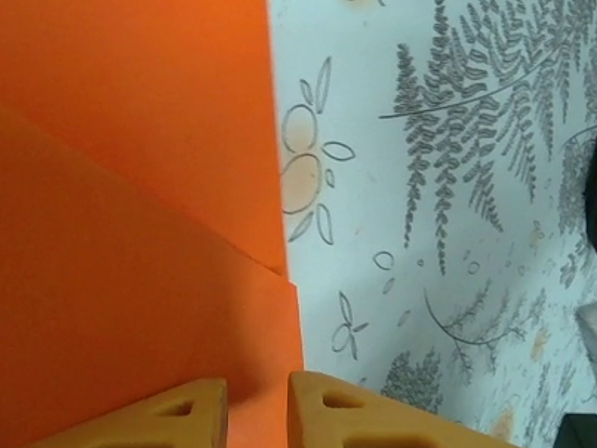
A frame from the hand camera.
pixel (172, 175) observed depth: 2.9 inches
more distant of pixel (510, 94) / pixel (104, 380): Pixel (510, 94)
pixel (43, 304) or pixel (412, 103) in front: Pixel (43, 304)
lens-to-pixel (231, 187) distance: 3.3 inches
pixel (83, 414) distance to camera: 2.9 inches
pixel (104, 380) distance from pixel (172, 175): 1.1 inches
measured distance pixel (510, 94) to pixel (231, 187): 5.0 inches
